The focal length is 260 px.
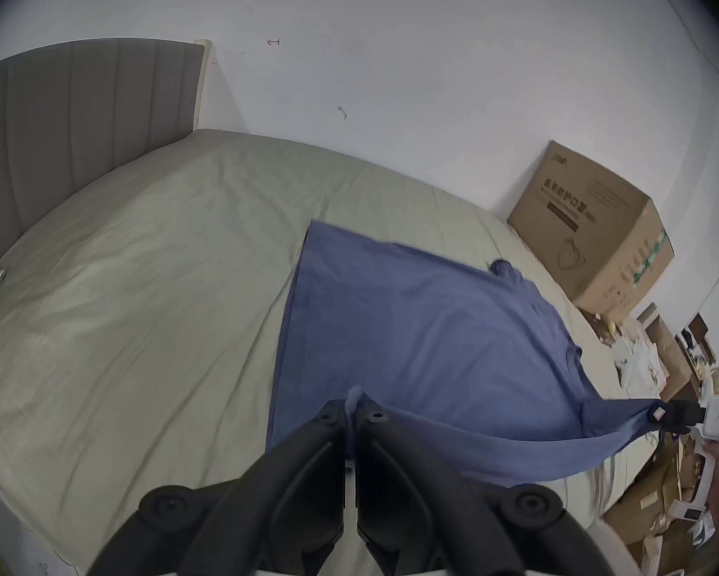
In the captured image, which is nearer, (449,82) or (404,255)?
(404,255)

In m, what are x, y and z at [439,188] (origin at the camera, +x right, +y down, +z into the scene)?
(0.356, -0.443, 1.061)

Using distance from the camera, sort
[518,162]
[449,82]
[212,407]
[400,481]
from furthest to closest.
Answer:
[518,162] → [449,82] → [212,407] → [400,481]

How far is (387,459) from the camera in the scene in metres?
0.066

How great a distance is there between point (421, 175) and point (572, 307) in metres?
0.792

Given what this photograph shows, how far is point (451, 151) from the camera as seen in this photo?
3.112 ft

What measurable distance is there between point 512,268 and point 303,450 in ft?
2.112

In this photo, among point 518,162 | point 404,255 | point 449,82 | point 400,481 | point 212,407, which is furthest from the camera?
point 518,162

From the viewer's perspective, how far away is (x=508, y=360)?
0.354 metres

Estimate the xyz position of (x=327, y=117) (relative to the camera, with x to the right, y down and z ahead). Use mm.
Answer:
(-115, -657, 846)

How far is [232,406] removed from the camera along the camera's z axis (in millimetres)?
191

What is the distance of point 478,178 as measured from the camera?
1.025 meters

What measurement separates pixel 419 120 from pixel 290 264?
0.876 m

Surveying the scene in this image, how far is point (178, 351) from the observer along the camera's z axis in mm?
204

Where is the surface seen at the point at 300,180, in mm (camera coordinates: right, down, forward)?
(-143, -264, 586)

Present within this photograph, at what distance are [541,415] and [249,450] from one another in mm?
390

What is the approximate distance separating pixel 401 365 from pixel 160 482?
0.266 m

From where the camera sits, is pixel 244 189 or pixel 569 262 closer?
pixel 244 189

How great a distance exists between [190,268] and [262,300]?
110 millimetres

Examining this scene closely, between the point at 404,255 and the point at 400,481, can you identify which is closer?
the point at 400,481

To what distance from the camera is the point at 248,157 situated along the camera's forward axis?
62.8 cm

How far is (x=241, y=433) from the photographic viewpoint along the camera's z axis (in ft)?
0.581

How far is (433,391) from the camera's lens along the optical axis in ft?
0.893
